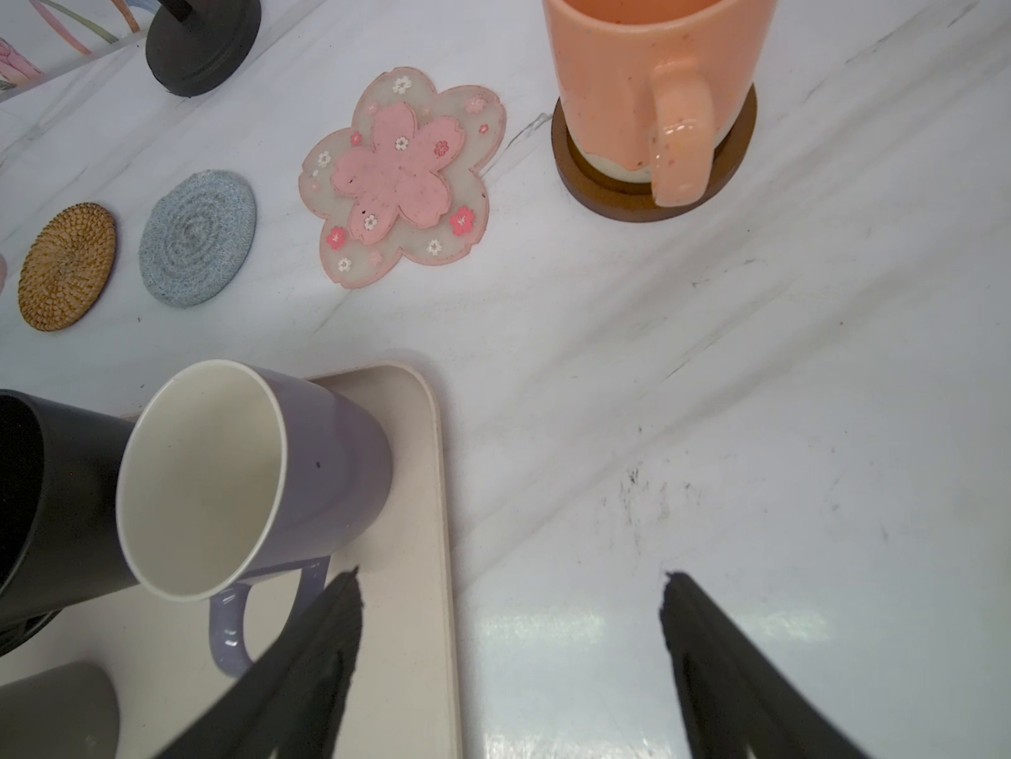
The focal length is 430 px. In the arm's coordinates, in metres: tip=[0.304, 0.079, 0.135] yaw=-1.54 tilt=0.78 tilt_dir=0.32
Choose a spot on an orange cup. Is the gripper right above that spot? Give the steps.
Orange cup: pixel (653, 61)
Where the gripper would land: (574, 536)
Gap right in the picture ≈ 0.048 m
Gap up in the picture ≈ 0.157 m
Picture right, in the arm's axes = (cos(yaw), sin(yaw)) = (cos(-1.54), sin(-1.54)) = (0.031, -1.000)
Picture up, in the arm's axes = (-sin(yaw), cos(yaw)) = (1.000, 0.031)
Move = gap right × picture right + gap up × picture up = 0.048 × (0.031, -1.000) + 0.157 × (1.000, 0.031) = (0.158, -0.043) m
Goal = tip + move = (0.304, 0.079) + (0.158, -0.043) = (0.462, 0.036) m
Distance to move = √(0.158² + (-0.043)²) = 0.164 m
Lined up (within 0.02 m)? 0.164 ≥ 0.02, so no
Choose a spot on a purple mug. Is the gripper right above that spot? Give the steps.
Purple mug: pixel (223, 507)
Where the gripper would land: (574, 536)
Gap right in the picture ≈ -0.171 m
Gap up in the picture ≈ 0.014 m
Picture right, in the arm's axes = (cos(yaw), sin(yaw)) = (cos(-1.54), sin(-1.54)) = (0.031, -1.000)
Picture up, in the arm's axes = (-sin(yaw), cos(yaw)) = (1.000, 0.031)
Move = gap right × picture right + gap up × picture up = -0.171 × (0.031, -1.000) + 0.014 × (1.000, 0.031) = (0.009, 0.171) m
Goal = tip + move = (0.304, 0.079) + (0.009, 0.171) = (0.313, 0.250) m
Distance to move = √(0.009² + 0.171²) = 0.171 m
Lined up (within 0.02 m)? 0.171 ≥ 0.02, so no
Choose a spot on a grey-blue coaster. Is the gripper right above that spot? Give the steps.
Grey-blue coaster: pixel (198, 233)
Where the gripper would land: (574, 536)
Gap right in the picture ≈ -0.271 m
Gap up in the picture ≈ 0.195 m
Picture right, in the arm's axes = (cos(yaw), sin(yaw)) = (cos(-1.54), sin(-1.54)) = (0.031, -1.000)
Picture up, in the arm's axes = (-sin(yaw), cos(yaw)) = (1.000, 0.031)
Move = gap right × picture right + gap up × picture up = -0.271 × (0.031, -1.000) + 0.195 × (1.000, 0.031) = (0.187, 0.277) m
Goal = tip + move = (0.304, 0.079) + (0.187, 0.277) = (0.491, 0.356) m
Distance to move = √(0.187² + 0.277²) = 0.334 m
Lined up (within 0.02 m)? 0.334 ≥ 0.02, so no
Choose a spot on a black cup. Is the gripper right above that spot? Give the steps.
Black cup: pixel (17, 456)
Where the gripper would land: (574, 536)
Gap right in the picture ≈ -0.255 m
Gap up in the picture ≈ 0.037 m
Picture right, in the arm's axes = (cos(yaw), sin(yaw)) = (cos(-1.54), sin(-1.54)) = (0.031, -1.000)
Picture up, in the arm's axes = (-sin(yaw), cos(yaw)) = (1.000, 0.031)
Move = gap right × picture right + gap up × picture up = -0.255 × (0.031, -1.000) + 0.037 × (1.000, 0.031) = (0.029, 0.256) m
Goal = tip + move = (0.304, 0.079) + (0.029, 0.256) = (0.333, 0.335) m
Distance to move = √(0.029² + 0.256²) = 0.258 m
Lined up (within 0.02 m)? 0.258 ≥ 0.02, so no
